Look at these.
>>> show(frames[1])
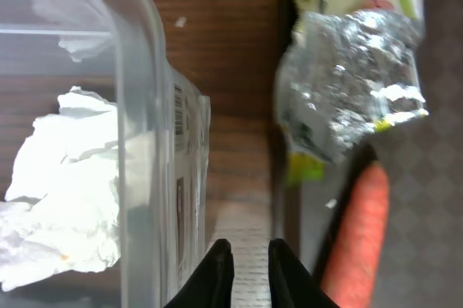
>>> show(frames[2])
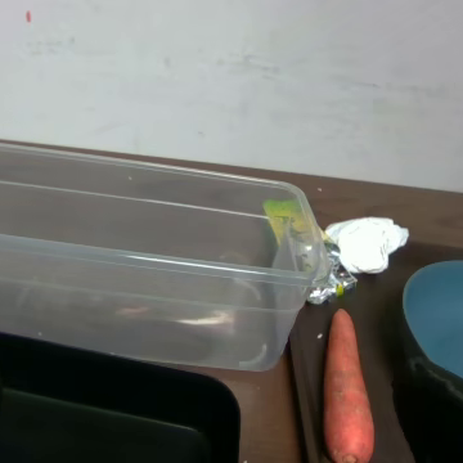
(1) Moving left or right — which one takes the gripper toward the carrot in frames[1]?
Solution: right
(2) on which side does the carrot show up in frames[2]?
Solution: right
